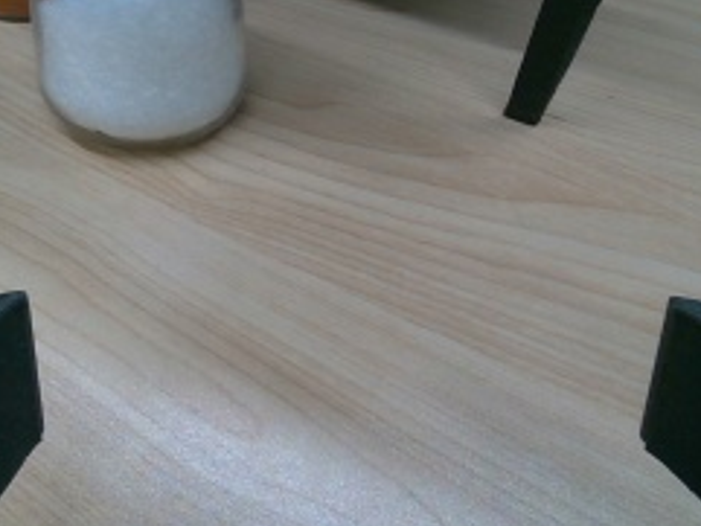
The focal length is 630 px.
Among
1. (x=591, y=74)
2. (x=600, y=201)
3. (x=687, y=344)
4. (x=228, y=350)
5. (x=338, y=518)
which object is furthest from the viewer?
(x=591, y=74)

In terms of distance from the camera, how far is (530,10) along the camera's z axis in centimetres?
29.0

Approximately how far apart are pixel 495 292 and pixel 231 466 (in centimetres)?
7.8

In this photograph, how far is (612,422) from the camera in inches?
5.40

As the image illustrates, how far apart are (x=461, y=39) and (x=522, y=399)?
17.0 cm

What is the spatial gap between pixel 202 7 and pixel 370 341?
94 millimetres

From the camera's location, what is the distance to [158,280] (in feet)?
0.475

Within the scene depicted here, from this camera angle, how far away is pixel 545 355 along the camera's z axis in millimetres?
147

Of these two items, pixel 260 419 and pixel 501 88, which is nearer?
pixel 260 419

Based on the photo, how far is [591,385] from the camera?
0.471 feet

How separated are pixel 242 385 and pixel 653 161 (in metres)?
0.156

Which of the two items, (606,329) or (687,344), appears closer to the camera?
(687,344)

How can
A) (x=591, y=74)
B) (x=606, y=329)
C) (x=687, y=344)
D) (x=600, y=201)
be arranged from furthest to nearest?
(x=591, y=74) > (x=600, y=201) > (x=606, y=329) > (x=687, y=344)

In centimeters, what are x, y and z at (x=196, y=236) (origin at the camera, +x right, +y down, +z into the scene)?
(-3.9, -0.7, 15.7)

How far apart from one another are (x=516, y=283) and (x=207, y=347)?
0.257ft

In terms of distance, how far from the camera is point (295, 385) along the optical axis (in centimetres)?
13.1

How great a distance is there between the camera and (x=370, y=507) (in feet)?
0.377

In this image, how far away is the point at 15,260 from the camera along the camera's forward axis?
142 millimetres

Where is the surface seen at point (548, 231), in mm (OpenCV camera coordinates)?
(53, -9, 180)

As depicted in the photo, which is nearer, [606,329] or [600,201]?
[606,329]

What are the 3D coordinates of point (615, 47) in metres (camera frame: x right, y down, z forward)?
(0.107, -0.088, 0.271)

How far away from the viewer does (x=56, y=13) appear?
0.153m

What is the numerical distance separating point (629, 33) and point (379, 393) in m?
0.226
